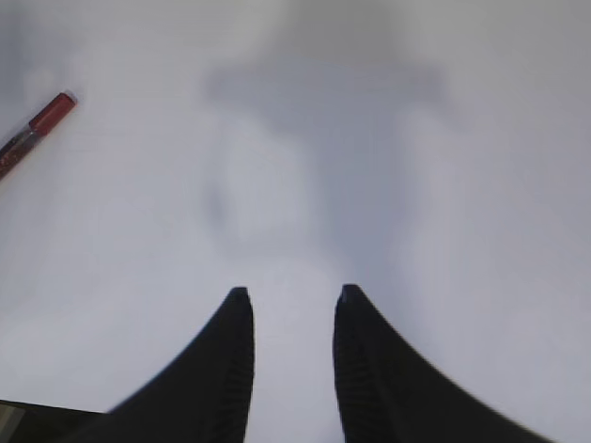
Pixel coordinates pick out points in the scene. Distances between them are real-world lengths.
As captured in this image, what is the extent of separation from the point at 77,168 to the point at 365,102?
21.8cm

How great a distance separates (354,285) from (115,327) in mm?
183

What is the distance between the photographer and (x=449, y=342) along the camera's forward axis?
1.136ft

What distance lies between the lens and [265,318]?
0.349m

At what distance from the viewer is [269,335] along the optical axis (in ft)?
1.149

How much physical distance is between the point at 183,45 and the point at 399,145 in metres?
0.174

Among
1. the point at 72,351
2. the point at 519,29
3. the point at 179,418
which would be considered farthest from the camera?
the point at 72,351

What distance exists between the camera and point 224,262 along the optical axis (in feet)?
1.136

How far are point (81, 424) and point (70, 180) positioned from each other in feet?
0.613

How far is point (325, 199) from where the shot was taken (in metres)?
0.340

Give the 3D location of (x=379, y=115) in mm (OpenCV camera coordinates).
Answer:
(61, -78, 334)

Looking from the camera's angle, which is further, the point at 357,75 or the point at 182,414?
the point at 357,75

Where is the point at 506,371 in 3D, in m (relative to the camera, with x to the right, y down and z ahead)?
(0.156, 0.110, 0.347)

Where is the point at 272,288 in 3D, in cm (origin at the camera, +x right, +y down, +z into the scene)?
(-1.7, 5.0, 34.7)

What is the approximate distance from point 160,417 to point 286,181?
27.9 cm

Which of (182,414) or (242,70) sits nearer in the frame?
(182,414)

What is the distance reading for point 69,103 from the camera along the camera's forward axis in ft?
1.088

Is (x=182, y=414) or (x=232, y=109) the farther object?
(x=232, y=109)

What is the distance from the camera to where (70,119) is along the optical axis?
13.38 inches

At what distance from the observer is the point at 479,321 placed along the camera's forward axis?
0.344 meters

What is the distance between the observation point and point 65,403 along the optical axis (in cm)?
36.1

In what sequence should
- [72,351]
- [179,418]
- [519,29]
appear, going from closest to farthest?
[179,418] → [519,29] → [72,351]

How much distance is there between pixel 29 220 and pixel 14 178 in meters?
0.033
